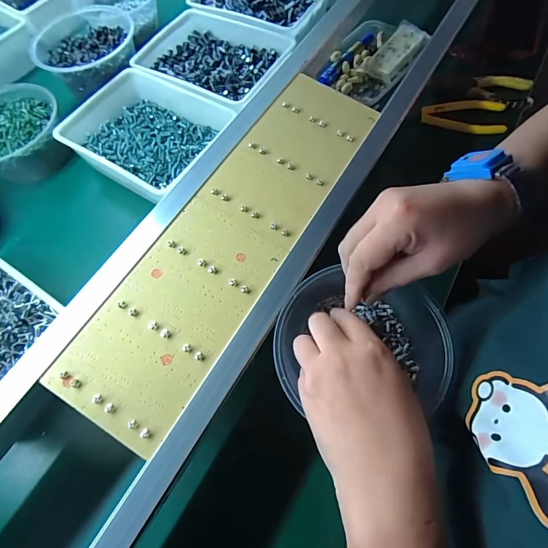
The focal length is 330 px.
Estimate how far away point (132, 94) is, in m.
0.410
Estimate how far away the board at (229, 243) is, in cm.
32.1
